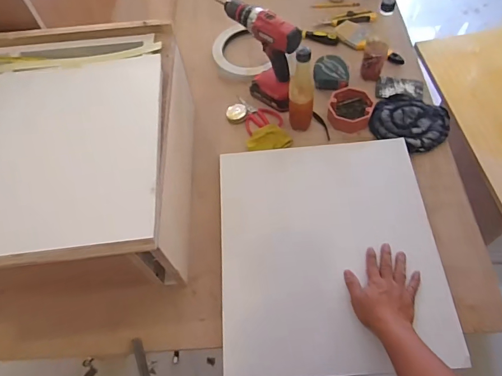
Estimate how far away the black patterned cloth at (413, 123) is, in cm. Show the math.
Opposite edges: (372, 109), (446, 138)
Actual span ≈ 18.5 cm
Span in pixels = √((446 − 372)² + (138 − 109)²) = 79 px
Focal length ≈ 380 px
Distance from the camera = focal length × actual span / span in pixels = 380 × 18.5 / 79 = 89.0 cm
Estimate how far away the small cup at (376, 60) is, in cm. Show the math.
Opposite edges: (378, 39), (370, 81)
Actual span ≈ 10.6 cm
Span in pixels = √((378 − 370)² + (81 − 39)²) = 43 px
Distance from the camera = focal length × actual span / span in pixels = 380 × 10.6 / 43 = 93.7 cm
